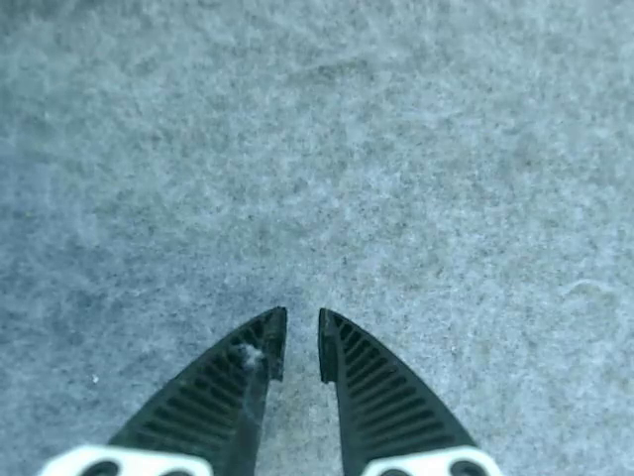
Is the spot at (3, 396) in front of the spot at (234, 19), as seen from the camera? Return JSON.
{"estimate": true}
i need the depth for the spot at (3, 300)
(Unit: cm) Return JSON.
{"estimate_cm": 14.1}
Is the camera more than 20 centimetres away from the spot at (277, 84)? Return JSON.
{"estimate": false}
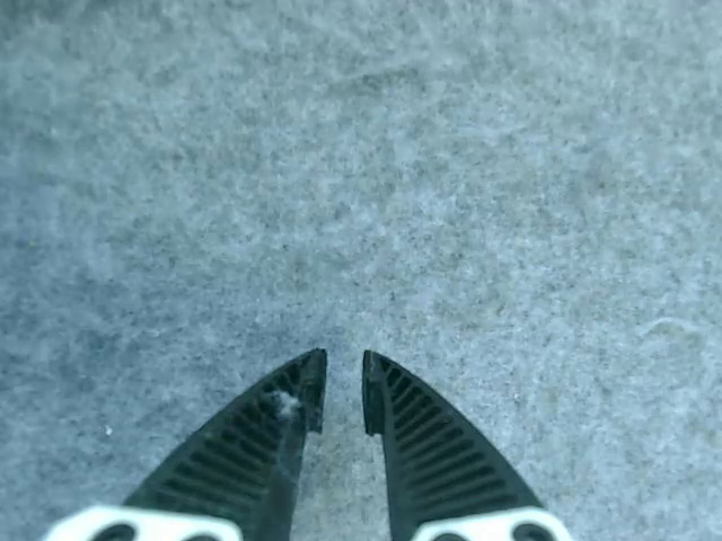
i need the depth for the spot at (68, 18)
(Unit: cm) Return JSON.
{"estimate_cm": 15.5}
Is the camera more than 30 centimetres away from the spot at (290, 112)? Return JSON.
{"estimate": false}
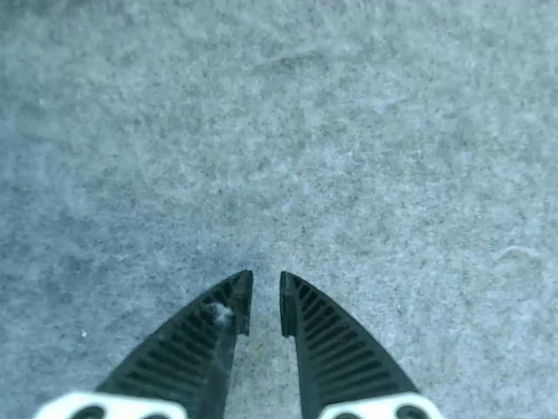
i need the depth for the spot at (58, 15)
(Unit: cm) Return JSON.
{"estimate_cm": 15.5}
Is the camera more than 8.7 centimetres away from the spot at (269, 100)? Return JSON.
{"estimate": true}
